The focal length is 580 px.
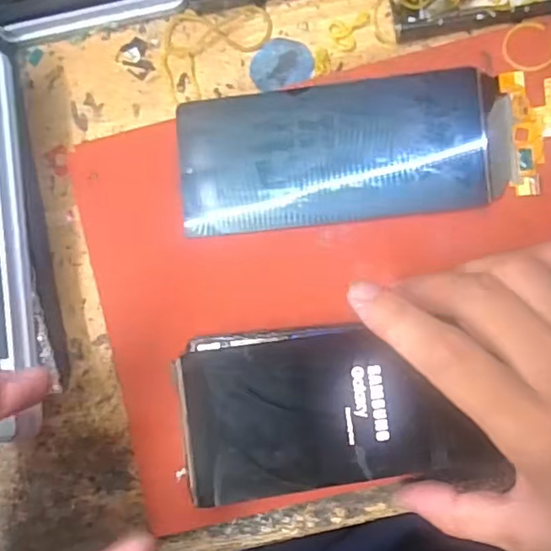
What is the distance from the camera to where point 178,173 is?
1.018 feet

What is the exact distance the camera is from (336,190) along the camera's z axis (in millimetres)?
291

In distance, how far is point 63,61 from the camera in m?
0.328

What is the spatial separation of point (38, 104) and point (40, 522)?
0.217 metres

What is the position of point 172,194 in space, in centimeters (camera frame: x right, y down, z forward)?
(-5.1, -4.1, 30.9)

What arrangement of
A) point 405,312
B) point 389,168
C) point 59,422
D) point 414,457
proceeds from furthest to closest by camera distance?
1. point 59,422
2. point 389,168
3. point 414,457
4. point 405,312

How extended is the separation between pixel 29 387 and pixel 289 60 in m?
0.197

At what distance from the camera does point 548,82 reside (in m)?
0.275

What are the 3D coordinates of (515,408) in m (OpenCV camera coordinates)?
(0.086, 0.047, 0.197)

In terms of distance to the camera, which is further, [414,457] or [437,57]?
[437,57]

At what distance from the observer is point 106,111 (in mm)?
322

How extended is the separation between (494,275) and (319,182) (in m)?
0.102

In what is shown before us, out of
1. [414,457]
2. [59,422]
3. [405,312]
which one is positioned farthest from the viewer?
[59,422]

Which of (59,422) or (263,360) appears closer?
(263,360)

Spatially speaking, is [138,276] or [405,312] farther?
[138,276]

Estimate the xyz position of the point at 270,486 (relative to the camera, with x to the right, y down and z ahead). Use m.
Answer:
(-0.002, 0.095, 0.259)

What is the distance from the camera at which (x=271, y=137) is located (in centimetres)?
29.8

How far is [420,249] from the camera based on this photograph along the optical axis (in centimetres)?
28.4

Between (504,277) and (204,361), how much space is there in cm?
13.5

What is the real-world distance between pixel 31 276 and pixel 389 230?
0.567 feet

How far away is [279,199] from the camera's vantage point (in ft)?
0.971

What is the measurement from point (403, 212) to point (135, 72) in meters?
0.157

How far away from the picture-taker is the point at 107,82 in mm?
322
